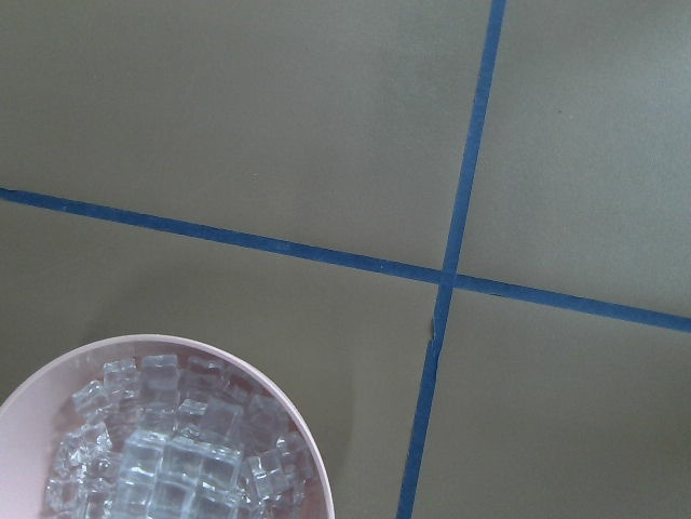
Sliding the camera sideways to get the pink bowl @ [37, 413] out of the shot quickest, which way should it move, right or left? right
Which side of the photo is the pink bowl @ [37, 413] not on, left or right? right
